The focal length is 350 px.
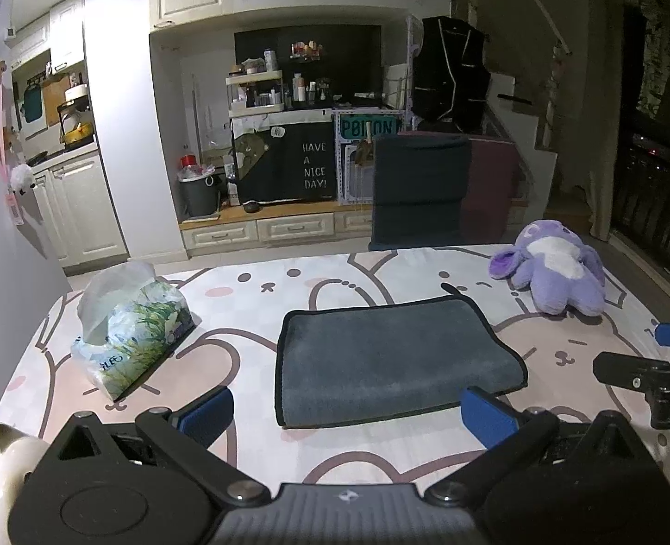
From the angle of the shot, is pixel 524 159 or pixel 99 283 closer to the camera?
pixel 99 283

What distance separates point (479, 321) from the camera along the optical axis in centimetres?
45.7

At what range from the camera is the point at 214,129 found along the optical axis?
216.9 cm

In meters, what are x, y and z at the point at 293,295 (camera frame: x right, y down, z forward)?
(-0.065, 0.036, 0.539)

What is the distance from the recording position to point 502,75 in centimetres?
168.5

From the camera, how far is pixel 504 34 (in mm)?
1590

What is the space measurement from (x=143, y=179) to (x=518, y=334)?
2.099 meters

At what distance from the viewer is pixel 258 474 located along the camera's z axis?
29.4 centimetres

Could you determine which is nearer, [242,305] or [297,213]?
[242,305]

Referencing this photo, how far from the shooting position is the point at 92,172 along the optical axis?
5.707 ft

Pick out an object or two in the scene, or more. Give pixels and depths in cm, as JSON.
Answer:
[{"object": "tissue pack", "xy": [131, 332], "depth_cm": 37.8}, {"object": "patterned table", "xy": [265, 294], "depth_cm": 54.5}, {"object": "grey towel", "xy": [390, 360], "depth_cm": 40.7}]

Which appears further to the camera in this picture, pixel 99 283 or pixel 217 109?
pixel 217 109

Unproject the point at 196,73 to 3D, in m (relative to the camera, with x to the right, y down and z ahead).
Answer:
(-0.932, -1.357, 1.920)

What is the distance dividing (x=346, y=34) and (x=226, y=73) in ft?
2.691

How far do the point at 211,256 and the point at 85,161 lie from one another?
3.600 feet

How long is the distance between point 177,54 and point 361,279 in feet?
7.217

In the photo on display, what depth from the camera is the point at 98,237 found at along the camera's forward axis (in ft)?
6.522

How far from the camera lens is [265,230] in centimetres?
213.3
